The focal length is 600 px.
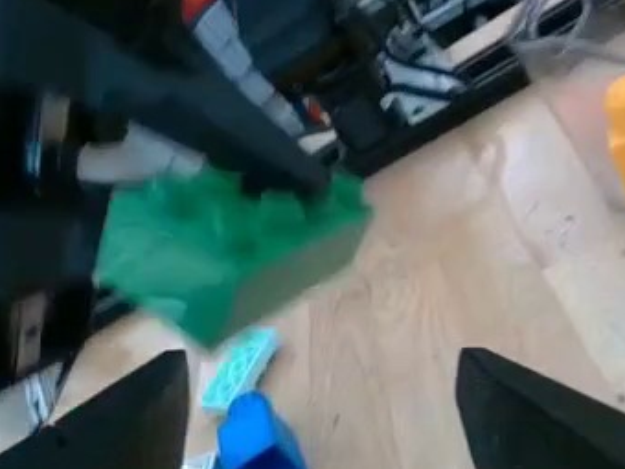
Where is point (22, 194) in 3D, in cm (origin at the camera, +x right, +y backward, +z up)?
(-8.3, -16.4, 1.2)

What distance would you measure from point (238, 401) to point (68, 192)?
184 millimetres

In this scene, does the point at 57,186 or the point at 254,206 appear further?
the point at 57,186

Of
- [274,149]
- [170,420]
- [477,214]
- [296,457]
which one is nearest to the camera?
[170,420]

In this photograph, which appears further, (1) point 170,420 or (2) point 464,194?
(2) point 464,194

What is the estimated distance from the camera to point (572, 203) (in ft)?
1.122

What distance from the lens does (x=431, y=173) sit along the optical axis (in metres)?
0.457

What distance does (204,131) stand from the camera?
0.132 metres

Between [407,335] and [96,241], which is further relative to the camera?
[407,335]

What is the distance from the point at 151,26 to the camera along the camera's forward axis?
0.159m

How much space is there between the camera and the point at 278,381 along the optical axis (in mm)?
363

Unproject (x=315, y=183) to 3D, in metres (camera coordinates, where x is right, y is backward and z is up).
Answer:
(0.000, -0.131, 0.011)

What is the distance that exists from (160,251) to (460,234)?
0.959ft

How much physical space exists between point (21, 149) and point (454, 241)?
0.892ft

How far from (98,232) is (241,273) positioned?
62 mm

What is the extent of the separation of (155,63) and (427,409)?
0.205 meters

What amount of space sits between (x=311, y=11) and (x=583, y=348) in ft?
0.972

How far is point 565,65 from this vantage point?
0.278 m

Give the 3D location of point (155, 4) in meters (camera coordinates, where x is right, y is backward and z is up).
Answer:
(-0.042, -0.158, 0.061)

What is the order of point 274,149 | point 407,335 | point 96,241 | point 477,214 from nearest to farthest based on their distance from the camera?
point 274,149 < point 96,241 < point 407,335 < point 477,214

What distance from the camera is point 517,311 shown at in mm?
300

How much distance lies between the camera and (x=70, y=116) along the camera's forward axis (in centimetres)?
16.9

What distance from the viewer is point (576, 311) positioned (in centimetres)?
28.0
